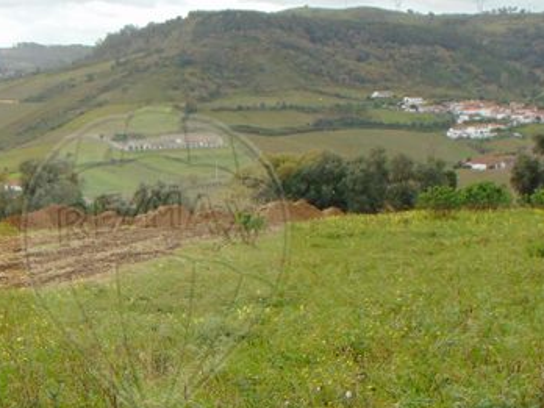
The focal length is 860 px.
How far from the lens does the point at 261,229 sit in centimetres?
564

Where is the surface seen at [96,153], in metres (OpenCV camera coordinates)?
(-0.97, -0.28, 4.71)

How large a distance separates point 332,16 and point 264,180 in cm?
7911

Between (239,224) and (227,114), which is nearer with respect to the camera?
(239,224)

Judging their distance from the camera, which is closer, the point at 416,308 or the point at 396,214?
the point at 416,308

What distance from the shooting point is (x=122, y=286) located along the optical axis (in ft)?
18.5

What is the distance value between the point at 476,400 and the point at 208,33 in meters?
41.6

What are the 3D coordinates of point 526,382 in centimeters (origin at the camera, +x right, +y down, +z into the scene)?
(153, 109, 539)

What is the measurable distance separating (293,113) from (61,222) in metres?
41.8

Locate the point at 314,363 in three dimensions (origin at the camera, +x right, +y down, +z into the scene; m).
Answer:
(0.34, 1.27, 6.84)

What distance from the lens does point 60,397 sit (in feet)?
16.8

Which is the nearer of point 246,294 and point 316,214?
point 246,294

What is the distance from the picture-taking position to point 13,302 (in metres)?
9.36

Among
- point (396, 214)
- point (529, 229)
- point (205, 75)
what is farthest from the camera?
point (205, 75)

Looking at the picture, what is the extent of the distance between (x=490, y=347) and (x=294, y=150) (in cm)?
3201

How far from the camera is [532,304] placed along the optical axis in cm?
908

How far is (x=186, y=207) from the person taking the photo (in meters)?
5.12

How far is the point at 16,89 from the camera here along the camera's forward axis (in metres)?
64.2

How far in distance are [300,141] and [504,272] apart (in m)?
30.6

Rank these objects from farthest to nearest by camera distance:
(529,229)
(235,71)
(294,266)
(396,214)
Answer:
(235,71)
(396,214)
(529,229)
(294,266)

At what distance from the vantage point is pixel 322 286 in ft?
36.2

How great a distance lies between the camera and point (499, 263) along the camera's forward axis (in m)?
12.6

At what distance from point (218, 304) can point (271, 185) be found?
2.75 ft
